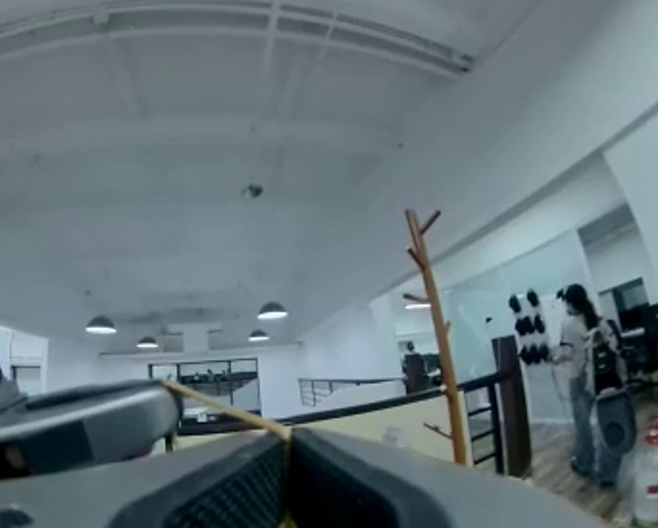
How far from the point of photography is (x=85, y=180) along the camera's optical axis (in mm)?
2650

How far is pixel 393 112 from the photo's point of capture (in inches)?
114.46

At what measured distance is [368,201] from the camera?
3986 millimetres

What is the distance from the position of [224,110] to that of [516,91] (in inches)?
97.72

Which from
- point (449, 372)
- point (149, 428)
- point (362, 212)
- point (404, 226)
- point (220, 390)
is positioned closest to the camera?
point (149, 428)

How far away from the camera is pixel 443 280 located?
5.249 meters

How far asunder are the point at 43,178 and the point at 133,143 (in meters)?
1.371

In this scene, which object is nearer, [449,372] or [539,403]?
[449,372]

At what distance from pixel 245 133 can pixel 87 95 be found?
152.0 centimetres

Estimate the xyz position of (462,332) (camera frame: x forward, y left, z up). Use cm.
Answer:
(493.7, -240.0, -118.8)

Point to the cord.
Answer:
(218, 411)

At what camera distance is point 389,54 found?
2042mm

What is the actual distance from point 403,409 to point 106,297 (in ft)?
19.147

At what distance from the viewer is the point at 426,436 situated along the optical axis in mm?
1604

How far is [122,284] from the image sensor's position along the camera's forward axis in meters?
4.589

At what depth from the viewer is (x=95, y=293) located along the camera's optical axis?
14.971 ft

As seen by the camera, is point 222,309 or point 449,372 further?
point 222,309

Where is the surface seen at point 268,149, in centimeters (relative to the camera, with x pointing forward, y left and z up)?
(307.8, 65.3, 128.4)
